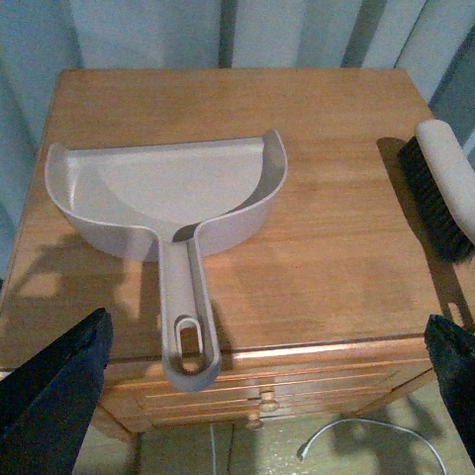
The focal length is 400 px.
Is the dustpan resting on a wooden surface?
Yes, it is
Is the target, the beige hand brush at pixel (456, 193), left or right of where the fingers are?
Right.
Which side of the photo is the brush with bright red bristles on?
The right, but its bristles are black
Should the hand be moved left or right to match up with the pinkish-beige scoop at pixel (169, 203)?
Left.
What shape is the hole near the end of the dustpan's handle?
An elongated oval
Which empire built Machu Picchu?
Machu Picchu was built by the Inca Empire.
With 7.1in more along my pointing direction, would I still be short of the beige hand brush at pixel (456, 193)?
Yes.
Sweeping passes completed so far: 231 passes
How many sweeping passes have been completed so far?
231 passes
